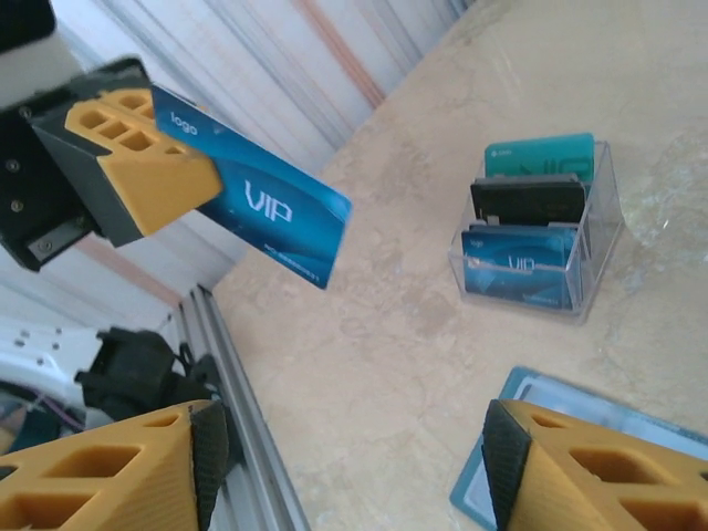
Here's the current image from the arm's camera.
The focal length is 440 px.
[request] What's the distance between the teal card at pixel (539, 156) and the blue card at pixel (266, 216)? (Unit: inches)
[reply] 10.1 inches.
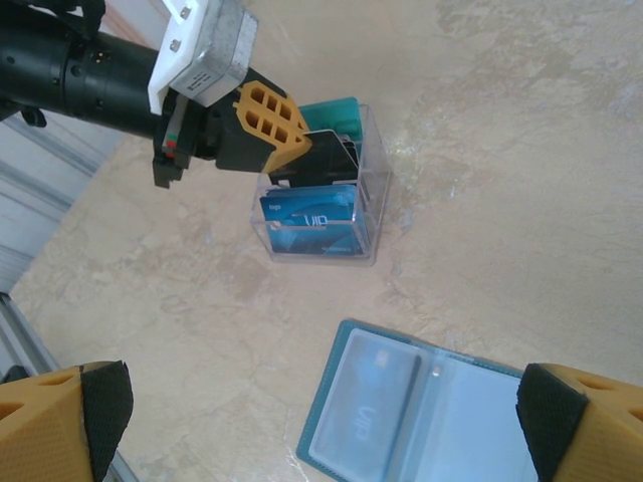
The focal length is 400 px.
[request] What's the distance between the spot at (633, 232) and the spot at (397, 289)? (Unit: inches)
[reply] 6.2 inches.
